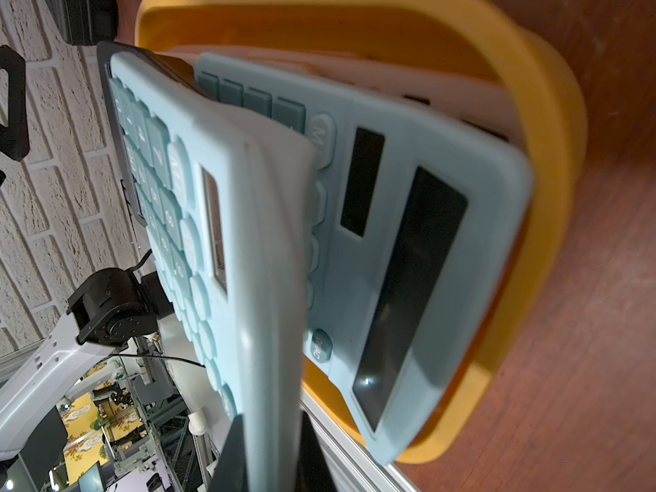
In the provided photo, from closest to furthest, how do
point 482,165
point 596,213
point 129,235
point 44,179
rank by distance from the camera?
1. point 482,165
2. point 596,213
3. point 44,179
4. point 129,235

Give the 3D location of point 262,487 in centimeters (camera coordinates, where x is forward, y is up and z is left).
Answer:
(6.3, -4.4, 1.3)

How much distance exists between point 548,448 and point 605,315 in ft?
0.23

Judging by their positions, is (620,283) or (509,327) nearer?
(509,327)

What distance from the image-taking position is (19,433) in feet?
1.22

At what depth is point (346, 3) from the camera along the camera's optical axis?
8.6 centimetres

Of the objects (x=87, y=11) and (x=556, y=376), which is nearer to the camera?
(x=556, y=376)

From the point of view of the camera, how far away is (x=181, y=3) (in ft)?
0.45

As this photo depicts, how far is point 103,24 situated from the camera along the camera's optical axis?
1.173ft

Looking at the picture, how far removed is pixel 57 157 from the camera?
52.0 cm

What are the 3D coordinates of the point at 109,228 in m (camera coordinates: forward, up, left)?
(0.636, 0.035, 0.467)

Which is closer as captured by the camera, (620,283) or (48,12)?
(620,283)

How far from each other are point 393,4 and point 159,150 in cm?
7.5

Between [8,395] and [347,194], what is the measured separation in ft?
1.71

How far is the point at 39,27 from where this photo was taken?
440mm

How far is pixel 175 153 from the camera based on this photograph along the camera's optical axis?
0.278ft

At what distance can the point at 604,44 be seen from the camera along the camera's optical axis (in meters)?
0.11

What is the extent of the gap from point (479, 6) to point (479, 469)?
21.2 centimetres

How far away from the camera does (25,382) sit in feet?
1.19

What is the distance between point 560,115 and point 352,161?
4.6cm

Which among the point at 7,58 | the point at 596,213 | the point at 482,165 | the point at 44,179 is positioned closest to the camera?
the point at 482,165

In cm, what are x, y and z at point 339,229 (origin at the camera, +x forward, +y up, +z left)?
(10.9, 0.5, -0.3)

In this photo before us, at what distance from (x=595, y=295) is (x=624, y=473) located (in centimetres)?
7.0
